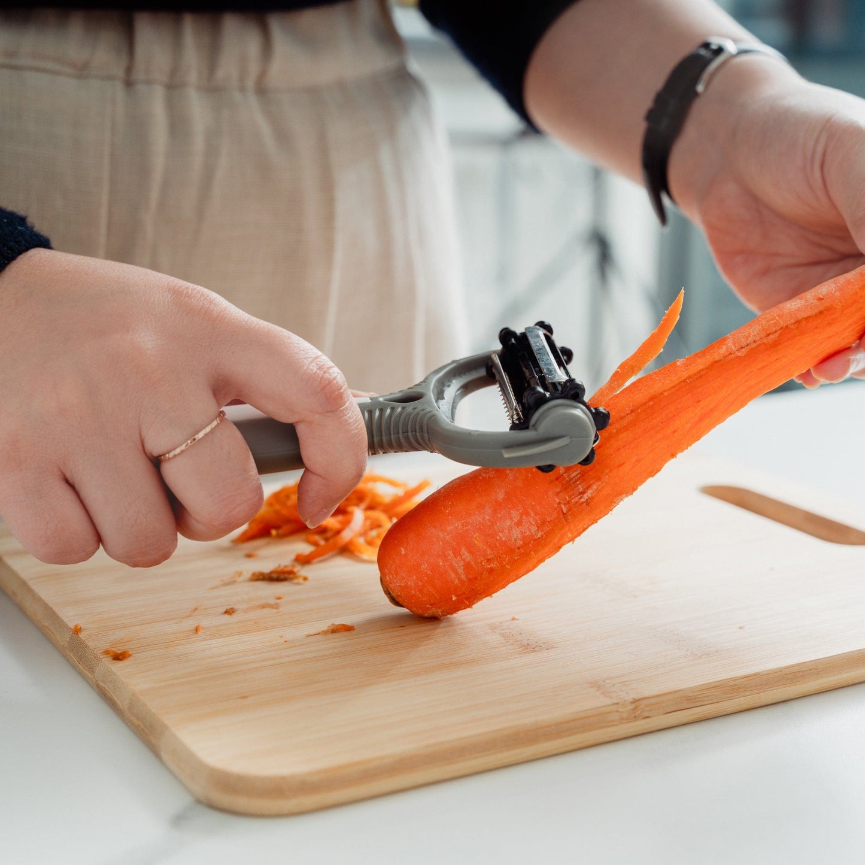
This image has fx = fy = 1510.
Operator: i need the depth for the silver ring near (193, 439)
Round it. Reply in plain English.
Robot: The silver ring near (193, 439) sits 39 centimeters from the camera.
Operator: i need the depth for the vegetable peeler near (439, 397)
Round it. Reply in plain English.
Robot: The vegetable peeler near (439, 397) sits 43 centimeters from the camera.
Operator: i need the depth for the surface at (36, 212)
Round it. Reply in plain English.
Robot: The surface at (36, 212) sits 58 centimeters from the camera.
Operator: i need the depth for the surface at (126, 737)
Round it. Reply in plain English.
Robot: The surface at (126, 737) sits 39 centimeters from the camera.
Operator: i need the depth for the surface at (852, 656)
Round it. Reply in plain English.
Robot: The surface at (852, 656) sits 41 centimeters from the camera.
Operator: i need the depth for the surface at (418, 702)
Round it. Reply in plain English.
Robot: The surface at (418, 702) sits 39 centimeters from the camera.
